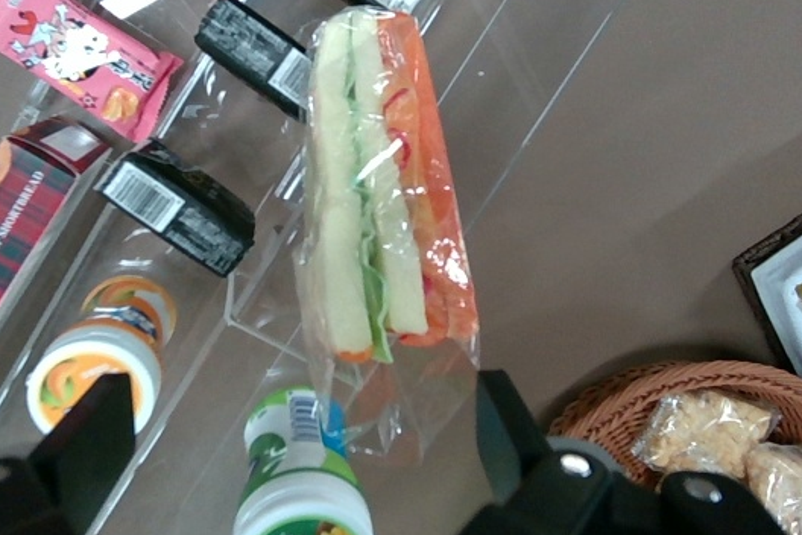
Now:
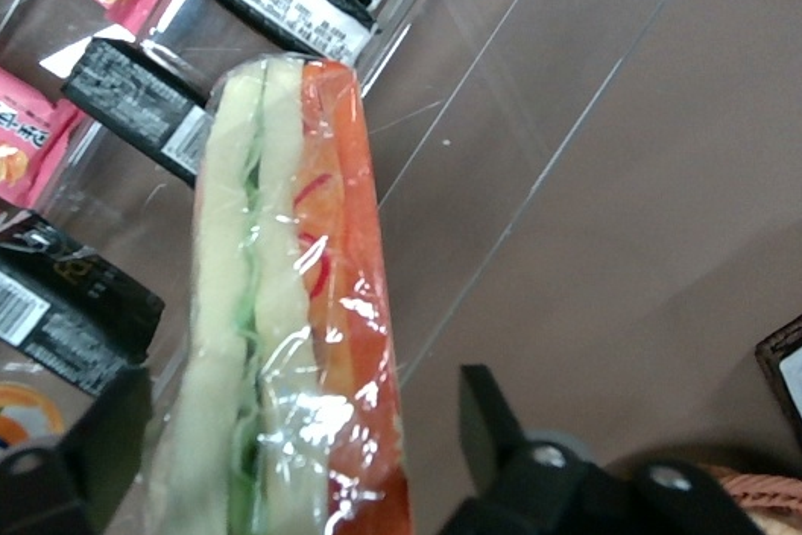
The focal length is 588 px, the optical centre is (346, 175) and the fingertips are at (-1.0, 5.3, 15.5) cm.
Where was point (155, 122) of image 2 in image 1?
[264, 60]
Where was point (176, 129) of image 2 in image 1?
[279, 66]
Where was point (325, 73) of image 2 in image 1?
[395, 20]
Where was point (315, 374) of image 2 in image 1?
[408, 215]
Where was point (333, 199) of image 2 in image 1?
[410, 105]
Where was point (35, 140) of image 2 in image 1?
[144, 85]
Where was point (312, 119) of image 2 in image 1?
[390, 52]
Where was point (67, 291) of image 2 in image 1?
[195, 192]
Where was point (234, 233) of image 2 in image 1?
[344, 128]
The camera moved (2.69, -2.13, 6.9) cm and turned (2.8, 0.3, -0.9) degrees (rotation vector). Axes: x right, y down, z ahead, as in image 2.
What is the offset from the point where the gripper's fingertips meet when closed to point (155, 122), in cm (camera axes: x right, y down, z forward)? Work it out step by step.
Match in image 1: (264, 60)
Lens distortion: small
Corrected for the turn = (264, 60) rotated by (-2.8, -0.3, 0.9) degrees = (263, 88)
Disparity in x = 263 − 155 = 108 px
Pixels from centre = 263 − 346 = -83 px
Depth = (focal length × move right − pixels from centre × move ahead) ÷ disparity = (588 × 2.69 − (-83) × 6.9) ÷ 108 = (1581.72 − (-572.7)) ÷ 108 = 2154.42 ÷ 108 = 19.9 cm
Right of the camera = (x − centre x) × depth ÷ focal length = (155 − 346) × 19.9 ÷ 588 = -6.5 cm
Down from the camera = (y − centre y) × depth ÷ focal length = (122 − 175) × 19.9 ÷ 588 = -1.8 cm
Offset = (right, down, depth) − fingertips = (-6.5, -1.8, 19.9) − (-1.0, 5.3, 15.5) = (-5.5, -7.1, 4.4) cm
Between the fingers? no
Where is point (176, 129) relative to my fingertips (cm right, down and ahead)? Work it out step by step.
Match in image 1: (279, 66)
Lens distortion: small
Corrected for the turn = (279, 66) rotated by (-2.8, -0.3, 0.9) degrees = (278, 94)
Disparity in x = 278 − 176 = 102 px
Pixels from centre = 278 − 346 = -68 px
Depth = (focal length × move right − pixels from centre × move ahead) ÷ disparity = (588 × 2.69 − (-68) × 6.9) ÷ 102 = (1581.72 − (-469.2)) ÷ 102 = 2050.92 ÷ 102 = 20.1 cm
Right of the camera = (x − centre x) × depth ÷ focal length = (176 − 346) × 20.1 ÷ 588 = -5.8 cm
Down from the camera = (y − centre y) × depth ÷ focal length = (129 − 175) × 20.1 ÷ 588 = -1.6 cm
Offset = (right, down, depth) − fingertips = (-5.8, -1.6, 20.1) − (-1.0, 5.3, 15.5) = (-4.8, -6.9, 4.6) cm
Between the fingers? no
